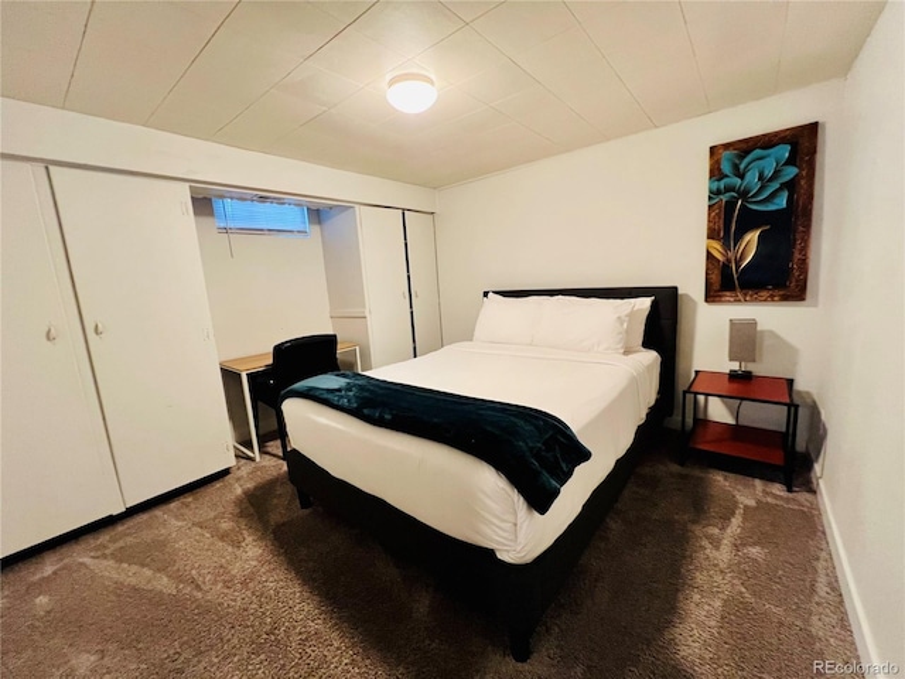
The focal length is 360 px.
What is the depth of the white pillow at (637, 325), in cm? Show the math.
Endpoints: (640, 297), (637, 351)
Physical size ≈ 38.3 cm
Apparent size = √((640 - 637)² + (351 - 297)²) = 54 px
Depth = focal length · physical size / apparent size = 360 · 38.3 / 54 = 255.3 cm
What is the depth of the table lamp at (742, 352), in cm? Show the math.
Endpoints: (743, 318), (741, 379)
Physical size ≈ 37.9 cm
Apparent size = √((743 - 741)² + (379 - 318)²) = 61 px
Depth = focal length · physical size / apparent size = 360 · 37.9 / 61 = 223.7 cm
